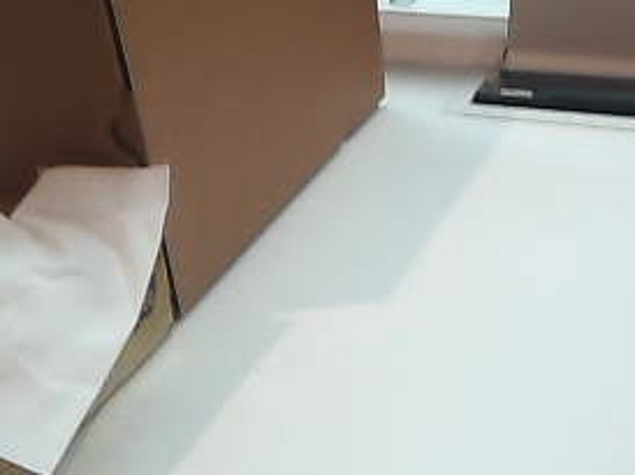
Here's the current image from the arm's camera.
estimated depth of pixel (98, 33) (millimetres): 378
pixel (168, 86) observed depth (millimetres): 407
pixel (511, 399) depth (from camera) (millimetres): 385
